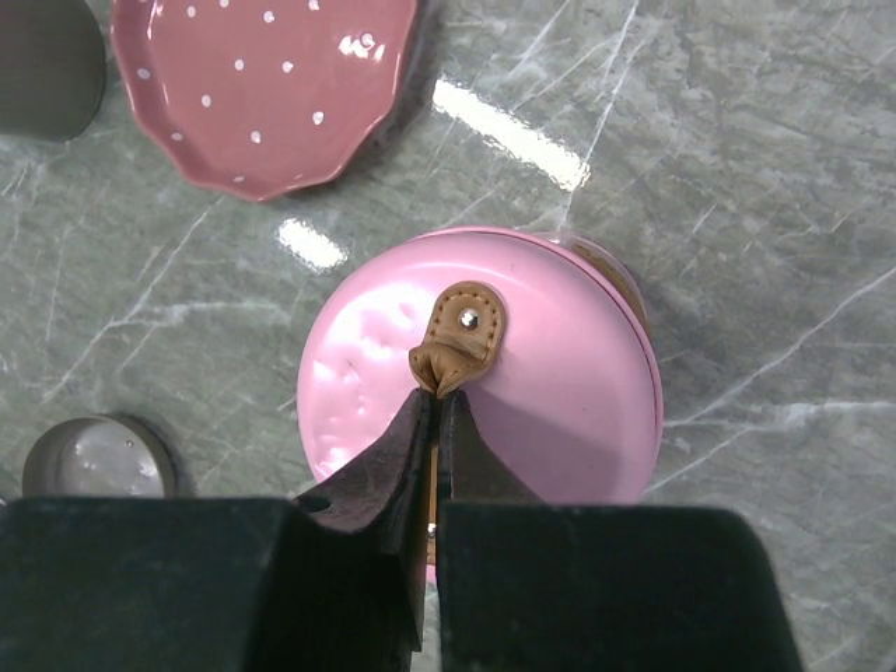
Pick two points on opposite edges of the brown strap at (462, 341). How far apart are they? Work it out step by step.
True size ~ 1.9 cm
Edges: (429, 324), (493, 358)
Size in pixels = sqrt((493 - 429)**2 + (358 - 324)**2) = 72 px
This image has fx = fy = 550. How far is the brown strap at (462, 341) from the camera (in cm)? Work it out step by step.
Depth = focal length * true size / size in pixels = 550 * 1.9 / 72 = 14.5 cm
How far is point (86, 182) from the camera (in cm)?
38.6
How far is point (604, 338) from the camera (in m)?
0.139
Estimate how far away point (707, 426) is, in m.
0.287
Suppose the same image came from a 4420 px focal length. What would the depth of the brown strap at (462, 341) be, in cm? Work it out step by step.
Depth = focal length * true size / size in pixels = 4420 * 1.9 / 72 = 116.6 cm
